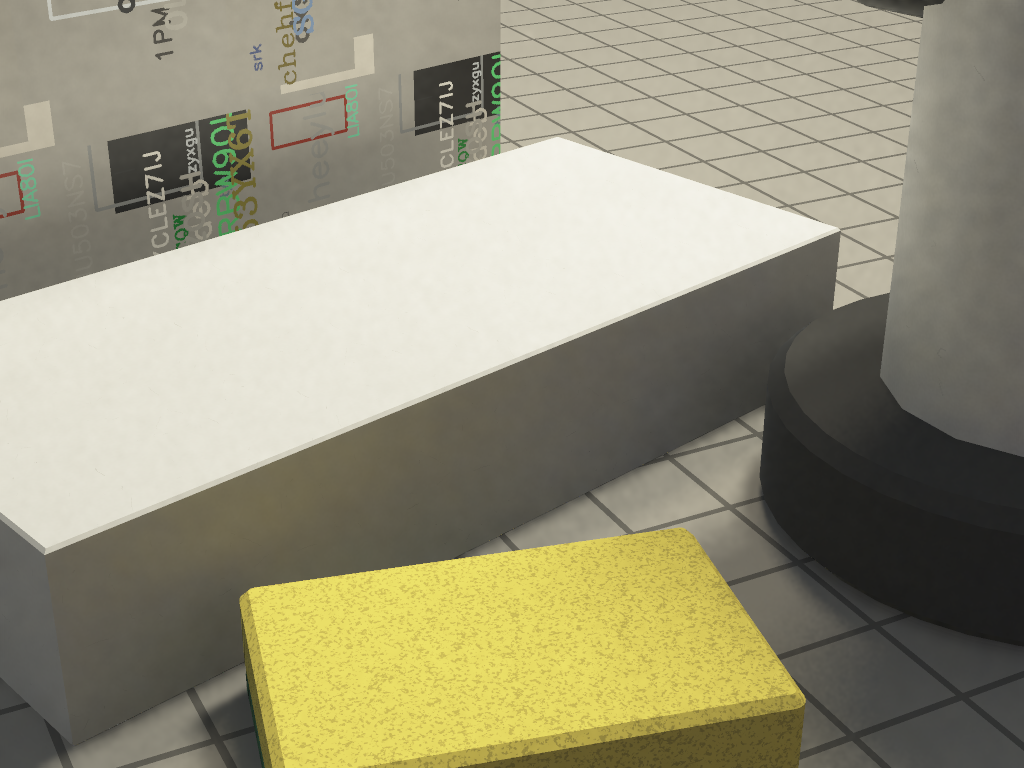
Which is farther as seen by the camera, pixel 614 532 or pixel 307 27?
pixel 307 27

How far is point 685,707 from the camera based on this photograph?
0.981ft

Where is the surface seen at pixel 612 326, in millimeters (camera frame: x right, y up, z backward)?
(25, 15, -403)

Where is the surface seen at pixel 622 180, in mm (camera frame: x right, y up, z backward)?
(34, 63, -497)

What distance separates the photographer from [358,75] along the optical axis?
20.16 inches

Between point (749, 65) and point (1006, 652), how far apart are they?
0.488m

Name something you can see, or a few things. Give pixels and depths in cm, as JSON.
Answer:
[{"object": "box", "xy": [361, 399], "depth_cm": 36.3}]

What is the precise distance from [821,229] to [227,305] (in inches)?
6.75

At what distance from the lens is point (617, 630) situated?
12.63 inches

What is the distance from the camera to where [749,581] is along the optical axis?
15.08 inches

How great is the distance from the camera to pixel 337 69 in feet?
1.659

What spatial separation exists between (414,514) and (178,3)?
0.180m

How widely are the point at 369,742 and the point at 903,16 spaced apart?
697 mm

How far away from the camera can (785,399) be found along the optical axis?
1.296 feet

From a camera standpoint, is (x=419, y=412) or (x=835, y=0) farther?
(x=835, y=0)

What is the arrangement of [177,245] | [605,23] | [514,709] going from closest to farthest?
[514,709] → [177,245] → [605,23]

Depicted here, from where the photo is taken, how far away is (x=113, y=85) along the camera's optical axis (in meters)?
0.455

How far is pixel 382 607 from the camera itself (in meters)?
0.328
